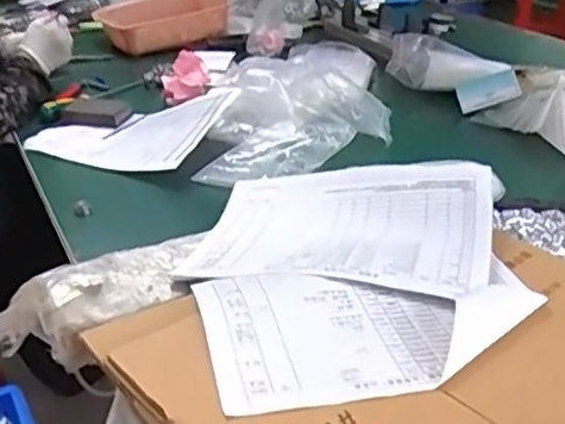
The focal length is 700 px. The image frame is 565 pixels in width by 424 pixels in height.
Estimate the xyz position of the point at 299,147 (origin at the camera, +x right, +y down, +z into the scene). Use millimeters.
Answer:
(23, -90, 978)

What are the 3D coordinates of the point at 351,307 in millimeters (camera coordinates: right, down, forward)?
(57, 79, 579)

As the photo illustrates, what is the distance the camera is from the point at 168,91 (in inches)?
46.33

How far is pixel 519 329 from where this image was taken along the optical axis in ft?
1.848

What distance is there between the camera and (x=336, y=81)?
108.1 cm

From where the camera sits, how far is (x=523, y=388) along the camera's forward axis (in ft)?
1.628

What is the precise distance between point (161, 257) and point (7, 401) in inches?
19.64

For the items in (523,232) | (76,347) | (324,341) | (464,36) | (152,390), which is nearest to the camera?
(152,390)

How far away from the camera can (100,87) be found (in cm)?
124.1

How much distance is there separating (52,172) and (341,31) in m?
0.783

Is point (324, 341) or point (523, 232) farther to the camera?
point (523, 232)

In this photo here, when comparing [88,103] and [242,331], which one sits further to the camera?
[88,103]

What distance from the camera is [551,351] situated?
53.6 cm

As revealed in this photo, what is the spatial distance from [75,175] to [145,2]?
0.688 metres

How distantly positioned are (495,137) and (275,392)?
76.9 cm

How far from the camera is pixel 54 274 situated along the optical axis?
2.218ft

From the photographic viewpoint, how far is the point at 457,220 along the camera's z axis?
0.692m

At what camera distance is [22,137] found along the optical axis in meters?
1.079

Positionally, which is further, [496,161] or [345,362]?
[496,161]

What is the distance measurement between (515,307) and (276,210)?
0.276m

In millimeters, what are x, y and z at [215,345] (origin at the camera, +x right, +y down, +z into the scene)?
(-50, 100, 526)

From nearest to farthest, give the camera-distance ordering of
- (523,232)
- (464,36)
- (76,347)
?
(76,347) → (523,232) → (464,36)

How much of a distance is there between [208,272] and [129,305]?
0.260ft
